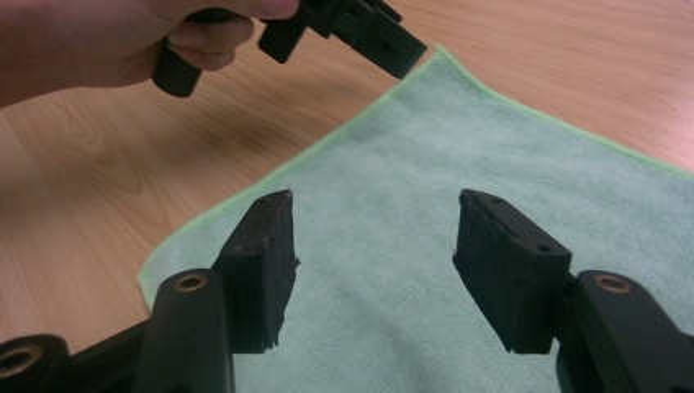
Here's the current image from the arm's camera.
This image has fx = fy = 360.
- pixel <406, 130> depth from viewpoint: 24.3 cm.
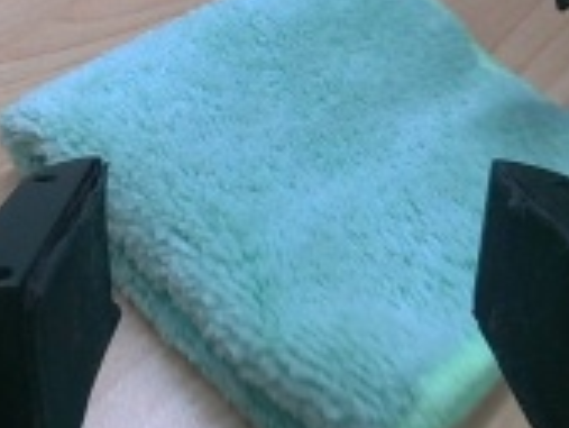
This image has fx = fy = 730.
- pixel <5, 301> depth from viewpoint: 6.7 cm.
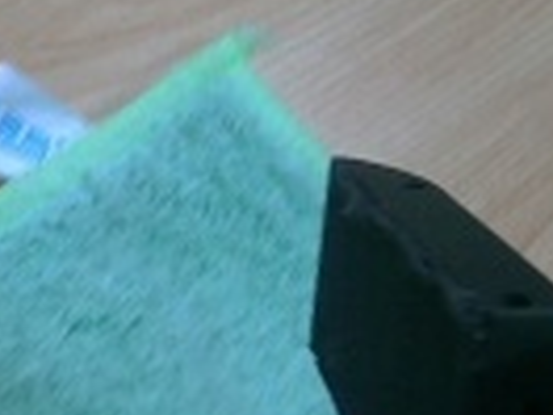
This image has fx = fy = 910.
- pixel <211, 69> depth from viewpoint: 20.0 cm.
